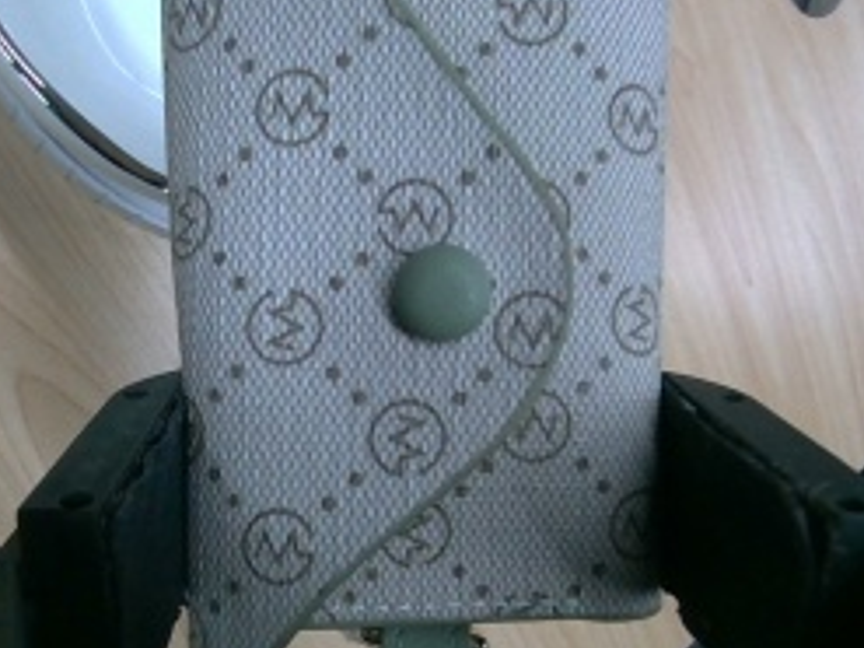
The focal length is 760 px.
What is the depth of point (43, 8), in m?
0.200
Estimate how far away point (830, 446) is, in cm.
39.2
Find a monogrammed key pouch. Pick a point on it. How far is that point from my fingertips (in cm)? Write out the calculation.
Where the fingertips would meet: at (415, 418), depth ≈ 11.2 cm
Monogrammed key pouch: at (411, 306), depth ≈ 8.2 cm
Ahead = object depth − fingertip depth = 8.2 − 11.2 = -3.0 cm
Right of the fingertips ≈ -0.3 cm
Down from the fingertips ≈ -1.4 cm
Total distance = √(ahead² + right² + down²) = √((-3.0)² + (-0.3)² + (-1.4)²) = 3.3 cm
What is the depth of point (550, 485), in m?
0.087
